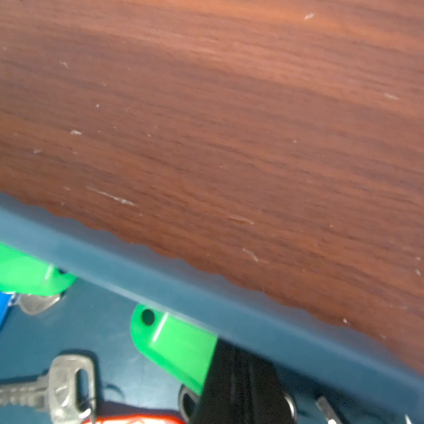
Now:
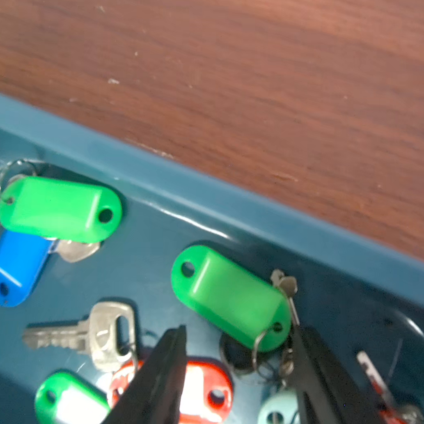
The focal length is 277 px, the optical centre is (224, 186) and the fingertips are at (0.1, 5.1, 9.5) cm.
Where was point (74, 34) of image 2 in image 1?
[39, 88]
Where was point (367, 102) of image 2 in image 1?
[315, 145]
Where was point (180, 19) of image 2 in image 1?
[139, 72]
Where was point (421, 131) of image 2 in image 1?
[367, 171]
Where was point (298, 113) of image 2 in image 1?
[251, 157]
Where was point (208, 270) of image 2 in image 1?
[166, 318]
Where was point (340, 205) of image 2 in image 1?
[295, 245]
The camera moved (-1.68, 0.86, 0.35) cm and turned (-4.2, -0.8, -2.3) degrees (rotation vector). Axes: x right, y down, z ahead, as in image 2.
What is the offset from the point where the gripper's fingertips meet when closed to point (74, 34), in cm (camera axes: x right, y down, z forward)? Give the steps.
In image 1: (39, 88)
Lens distortion: small
Corrected for the turn = (39, 88) rotated by (4.2, 0.8, 2.3) degrees = (44, 58)
Parallax in x = 44 - 74 = -30 px
Pixels from centre = 44 - 224 = -180 px
Depth = (focal length · move right - pixels from centre · move ahead) / parallax = (277 · (-1.68) - (-180) · 0.35) / (-30) = (-465.36 - (-63)) / (-30) = -402.36 / (-30) = 13.4 cm
Right of the camera ≈ -7.3 cm
Down from the camera ≈ -6.9 cm
From the fingertips = (right, down, depth) - fingertips = (-7.3, -6.9, 13.4) - (0.1, 5.1, 9.5) = (-7.4, -12.0, 3.9) cm
If I closed now, would that point be between the fingertips? no
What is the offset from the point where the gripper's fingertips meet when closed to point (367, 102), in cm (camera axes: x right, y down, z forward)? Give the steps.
In image 1: (315, 145)
Lens distortion: small
Corrected for the turn = (315, 145) rotated by (4.2, 0.8, 2.3) degrees = (323, 128)
Parallax in x = 323 - 367 = -44 px
Pixels from centre = 323 - 224 = 99 px
Depth = (focal length · move right - pixels from centre · move ahead) / parallax = (277 · (-1.68) - 99 · 0.35) / (-44) = (-465.36 - 34.65) / (-44) = -500.01 / (-44) = 11.4 cm
Right of the camera ≈ 5.8 cm
Down from the camera ≈ -3.2 cm
From the fingertips = (right, down, depth) - fingertips = (5.8, -3.2, 11.4) - (0.1, 5.1, 9.5) = (5.7, -8.3, 1.9) cm
If I closed now, would that point be between the fingertips? no
